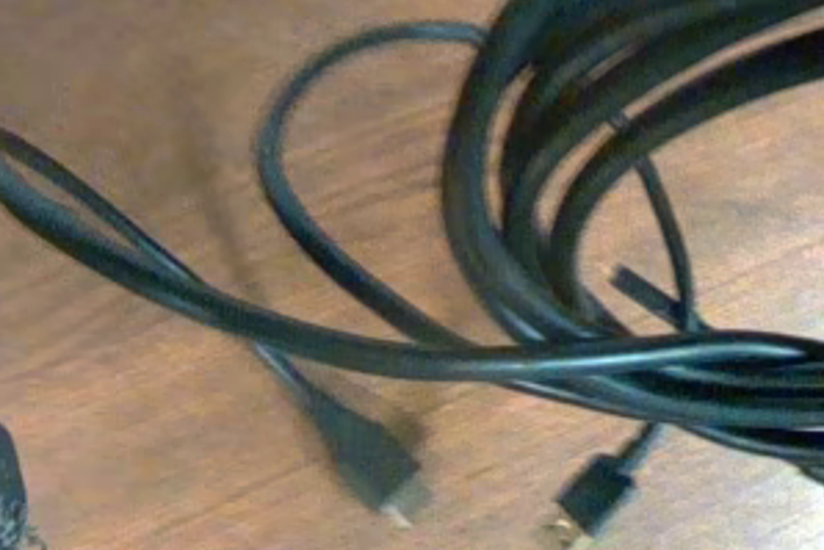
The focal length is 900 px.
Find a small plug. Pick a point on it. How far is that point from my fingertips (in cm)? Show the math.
Where the fingertips would meet: at (463, 479), depth ≈ 9.5 cm
Small plug: at (590, 501), depth ≈ 30.8 cm
Ahead = object depth − fingertip depth = 30.8 − 9.5 = 21.3 cm
Right of the fingertips ≈ 4.1 cm
Down from the fingertips ≈ 8.3 cm
Straight-line distance = √(ahead² + right² + down²) = √(21.3² + 4.1² + 8.3²) = 23.2 cm
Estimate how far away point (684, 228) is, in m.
0.346
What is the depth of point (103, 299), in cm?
29.8
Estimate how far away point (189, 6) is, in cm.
33.6
